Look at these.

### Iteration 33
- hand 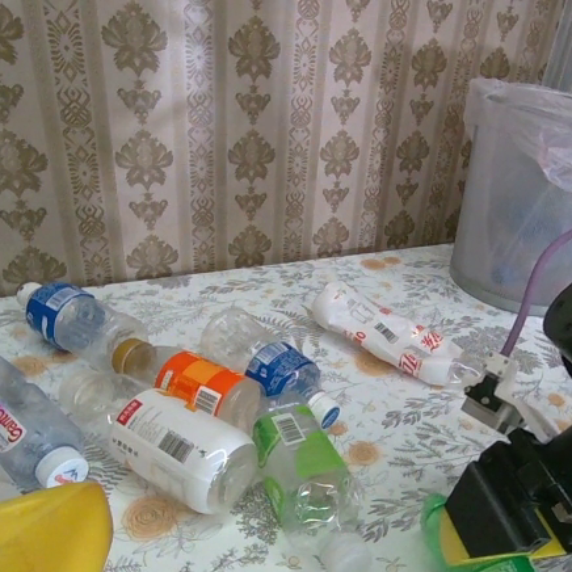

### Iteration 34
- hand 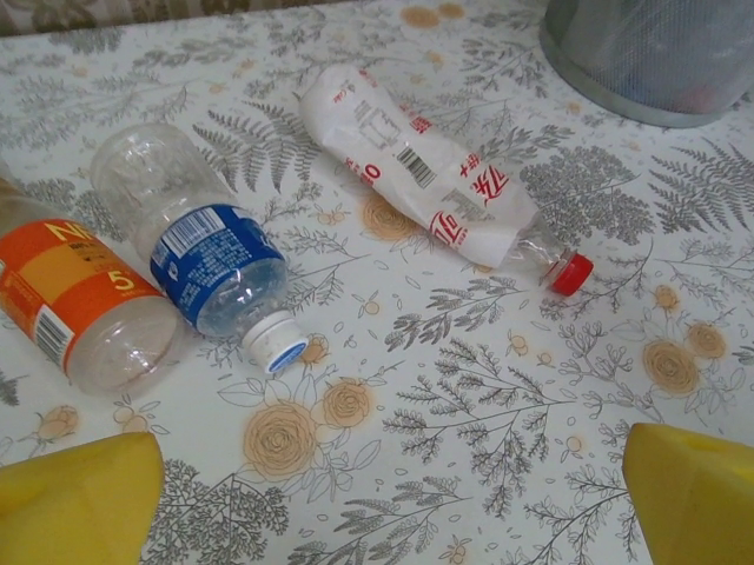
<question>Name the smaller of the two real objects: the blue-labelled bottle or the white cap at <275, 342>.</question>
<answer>The white cap.</answer>
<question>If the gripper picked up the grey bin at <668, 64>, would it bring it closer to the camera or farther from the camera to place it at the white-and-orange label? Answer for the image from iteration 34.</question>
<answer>Closer.</answer>
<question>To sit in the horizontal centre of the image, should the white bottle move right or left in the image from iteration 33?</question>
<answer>Right.</answer>
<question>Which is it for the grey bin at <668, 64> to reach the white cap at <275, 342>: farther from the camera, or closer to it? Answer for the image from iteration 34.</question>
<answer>Closer.</answer>
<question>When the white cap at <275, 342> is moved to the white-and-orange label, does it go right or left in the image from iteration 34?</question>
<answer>Left.</answer>
